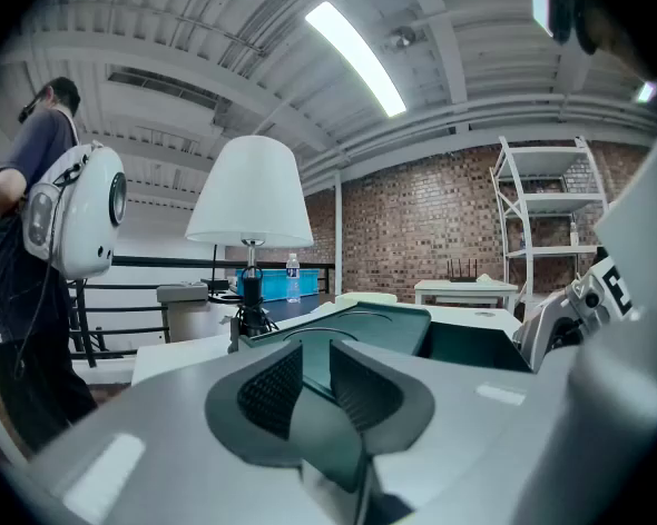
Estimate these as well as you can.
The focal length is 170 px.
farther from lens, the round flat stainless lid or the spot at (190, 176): No round flat stainless lid visible
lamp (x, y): (248, 198)
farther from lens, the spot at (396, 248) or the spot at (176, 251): The spot at (176, 251)
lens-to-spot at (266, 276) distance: 0.74 m
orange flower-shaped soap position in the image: No orange flower-shaped soap in this image
